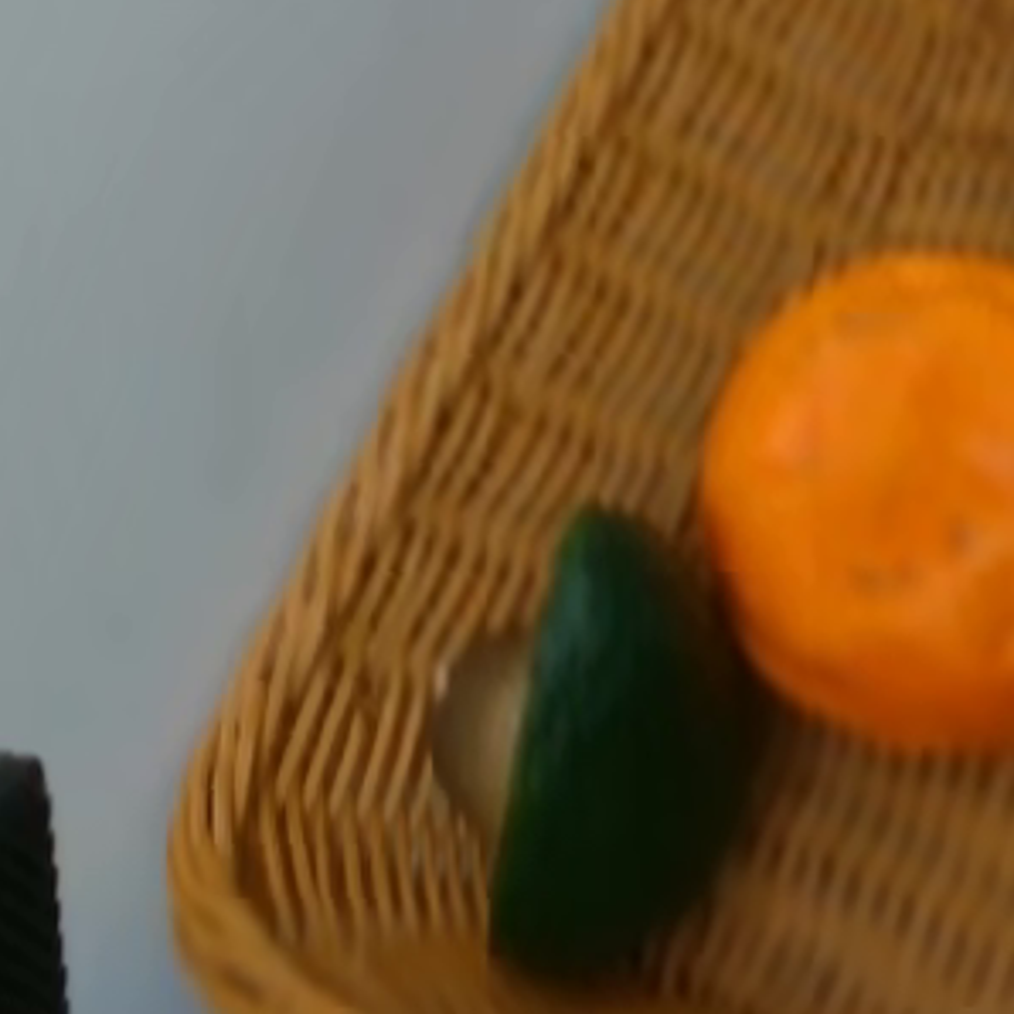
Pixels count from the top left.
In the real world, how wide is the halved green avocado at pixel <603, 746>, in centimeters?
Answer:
4.8 cm.
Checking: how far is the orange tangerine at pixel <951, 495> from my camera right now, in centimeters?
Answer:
28.4 cm.
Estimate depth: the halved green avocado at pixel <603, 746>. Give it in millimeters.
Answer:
279 mm.
